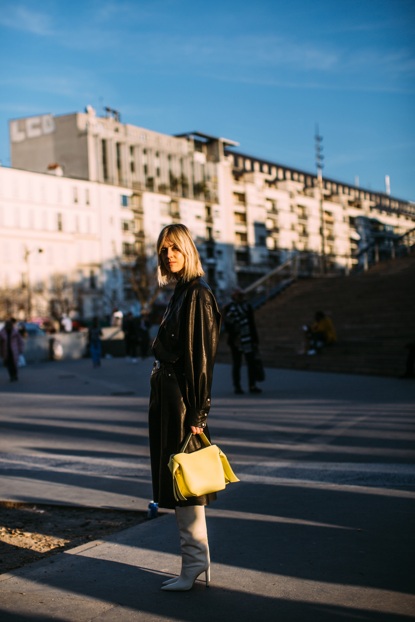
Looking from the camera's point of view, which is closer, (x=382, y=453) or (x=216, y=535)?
(x=216, y=535)

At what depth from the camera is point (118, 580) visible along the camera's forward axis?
334 cm

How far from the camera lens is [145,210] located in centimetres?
7662

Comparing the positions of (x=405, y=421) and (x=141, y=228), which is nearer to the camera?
(x=405, y=421)

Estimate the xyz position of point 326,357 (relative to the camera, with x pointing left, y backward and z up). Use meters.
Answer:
(-3.13, -16.73, -1.22)

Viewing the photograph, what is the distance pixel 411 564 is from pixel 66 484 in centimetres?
329

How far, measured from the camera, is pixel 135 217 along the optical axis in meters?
75.4

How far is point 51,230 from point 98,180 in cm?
895

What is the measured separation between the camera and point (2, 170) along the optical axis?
62969mm

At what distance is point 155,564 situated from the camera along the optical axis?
357cm

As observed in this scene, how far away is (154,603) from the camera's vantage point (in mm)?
3045

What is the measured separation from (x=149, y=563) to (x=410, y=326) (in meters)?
14.8

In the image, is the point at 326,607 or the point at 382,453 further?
the point at 382,453

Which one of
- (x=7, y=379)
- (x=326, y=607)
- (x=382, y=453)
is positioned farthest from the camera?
(x=7, y=379)

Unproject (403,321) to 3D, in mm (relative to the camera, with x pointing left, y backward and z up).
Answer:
(-5604, -18141, -287)

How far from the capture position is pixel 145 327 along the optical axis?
84.7 ft

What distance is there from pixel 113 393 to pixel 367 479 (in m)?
7.94

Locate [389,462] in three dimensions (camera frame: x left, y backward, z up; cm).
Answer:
(-172, -601, -144)

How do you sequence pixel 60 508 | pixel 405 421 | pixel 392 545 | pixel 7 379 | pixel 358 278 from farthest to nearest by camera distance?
pixel 358 278 > pixel 7 379 > pixel 405 421 > pixel 60 508 > pixel 392 545

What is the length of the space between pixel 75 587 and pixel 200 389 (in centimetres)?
121

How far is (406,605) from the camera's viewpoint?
292cm

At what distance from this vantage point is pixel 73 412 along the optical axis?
1034cm

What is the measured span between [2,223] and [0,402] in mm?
54730
